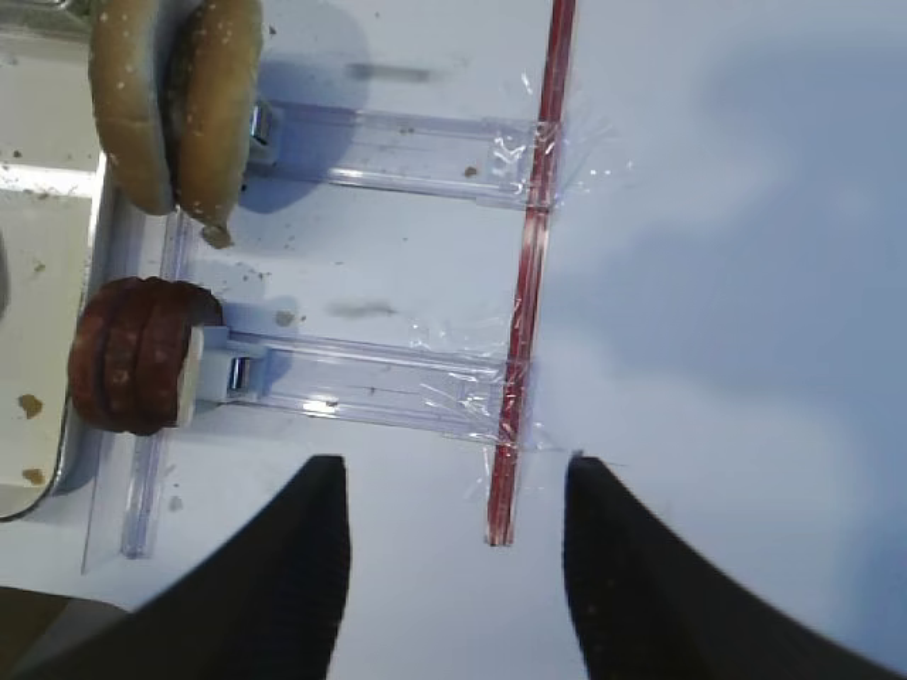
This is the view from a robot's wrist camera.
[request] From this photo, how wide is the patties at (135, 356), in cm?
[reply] roughly 4.7 cm
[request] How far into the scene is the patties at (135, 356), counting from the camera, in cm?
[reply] roughly 26.7 cm
